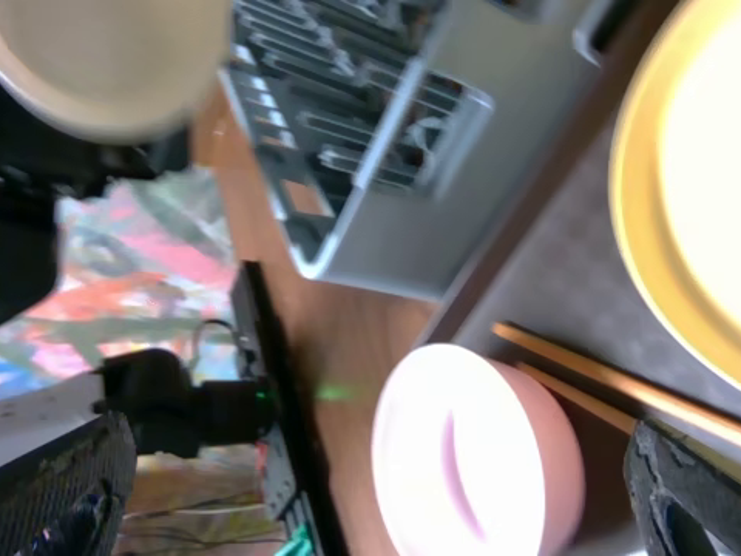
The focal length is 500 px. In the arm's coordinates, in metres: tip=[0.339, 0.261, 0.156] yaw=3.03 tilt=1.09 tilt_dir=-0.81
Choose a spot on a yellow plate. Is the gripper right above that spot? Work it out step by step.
Yellow plate: at (740, 213)
Where the gripper would land: (737, 416)
Gap right in the picture ≈ 0.010 m
Gap up in the picture ≈ 0.076 m
Picture right, in the arm's axes = (cos(yaw), sin(yaw)) = (cos(3.03), sin(3.03)) = (-0.994, 0.111)
Picture up, in the arm's axes = (-sin(yaw), cos(yaw)) = (-0.111, -0.994)
Move = gap right * picture right + gap up * picture up = 0.010 * (-0.994, 0.111) + 0.076 * (-0.111, -0.994) = (-0.018, -0.074) m
Target = tip + move = (0.339, 0.261) + (-0.018, -0.074) = (0.321, 0.187) m
Distance to move = sqrt((-0.018)^2 + (-0.074)^2) = 0.076 m
Lined up (within 0.02 m)? 0.076 >= 0.02, so no
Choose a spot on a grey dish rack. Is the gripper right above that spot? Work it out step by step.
Grey dish rack: at (403, 98)
Where the gripper would land: (737, 416)
Gap right in the picture ≈ -0.077 m
Gap up in the picture ≈ 0.134 m
Picture right, in the arm's axes = (cos(yaw), sin(yaw)) = (cos(3.03), sin(3.03)) = (-0.994, 0.111)
Picture up, in the arm's axes = (-sin(yaw), cos(yaw)) = (-0.111, -0.994)
Move = gap right * picture right + gap up * picture up = -0.077 * (-0.994, 0.111) + 0.134 * (-0.111, -0.994) = (0.062, -0.142) m
Target = tip + move = (0.339, 0.261) + (0.062, -0.142) = (0.401, 0.119) m
Distance to move = sqrt(0.062^2 + (-0.142)^2) = 0.155 m
Lined up (within 0.02 m)? 0.155 >= 0.02, so no
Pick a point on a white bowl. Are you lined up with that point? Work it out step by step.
White bowl: at (476, 453)
Where the gripper would land: (737, 416)
Gap right in the picture ≈ -0.132 m
Gap up in the picture ≈ -0.030 m
Picture right, in the arm's axes = (cos(yaw), sin(yaw)) = (cos(3.03), sin(3.03)) = (-0.994, 0.111)
Picture up, in the arm's axes = (-sin(yaw), cos(yaw)) = (-0.111, -0.994)
Move = gap right * picture right + gap up * picture up = -0.132 * (-0.994, 0.111) + (-0.030) * (-0.111, -0.994) = (0.135, 0.015) m
Target = tip + move = (0.339, 0.261) + (0.135, 0.015) = (0.474, 0.276) m
Distance to move = sqrt(0.135^2 + 0.015^2) = 0.136 m
Lined up (within 0.02 m)? 0.136 >= 0.02, so no
